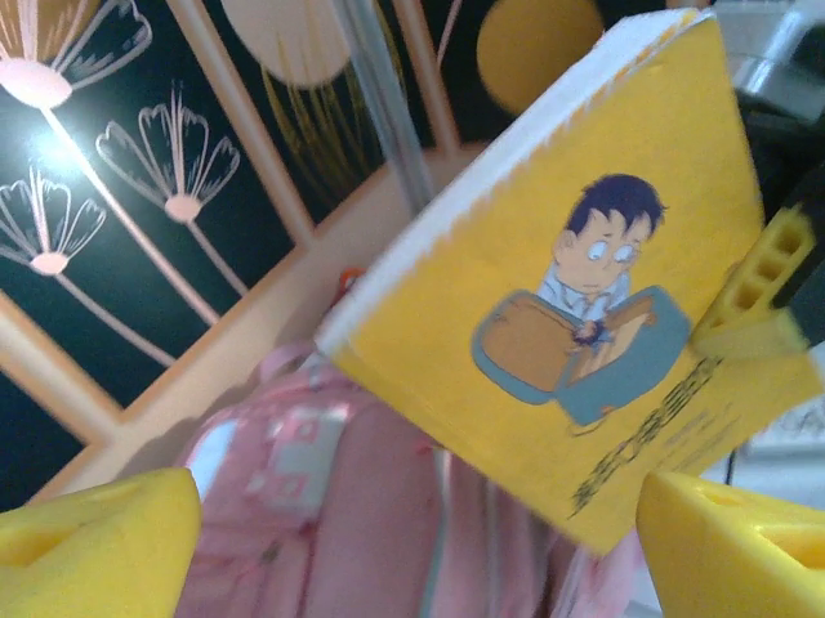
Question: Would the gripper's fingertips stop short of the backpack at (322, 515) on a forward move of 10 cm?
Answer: yes

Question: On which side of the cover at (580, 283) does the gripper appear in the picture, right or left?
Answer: left

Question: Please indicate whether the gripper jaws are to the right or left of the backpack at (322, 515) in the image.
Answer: right

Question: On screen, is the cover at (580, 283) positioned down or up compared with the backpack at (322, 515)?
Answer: up

